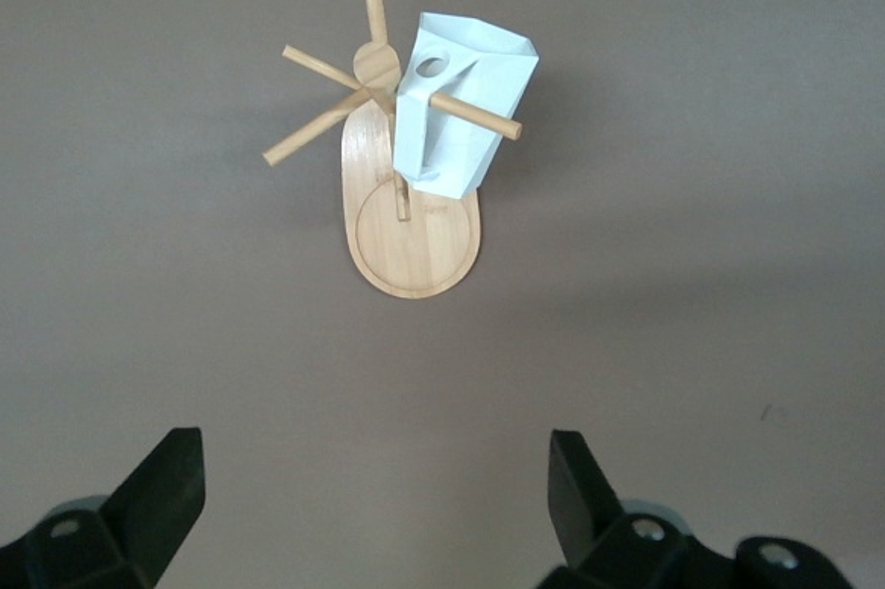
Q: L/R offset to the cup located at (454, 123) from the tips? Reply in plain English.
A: Probably 36 mm right.
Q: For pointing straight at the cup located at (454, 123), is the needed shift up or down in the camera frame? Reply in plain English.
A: Nudge it up.
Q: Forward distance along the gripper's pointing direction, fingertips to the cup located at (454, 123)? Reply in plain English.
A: 213 mm in the pointing direction.
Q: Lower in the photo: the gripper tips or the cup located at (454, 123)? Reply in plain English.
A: In the photo, the gripper tips appear lower than the cup located at (454, 123).
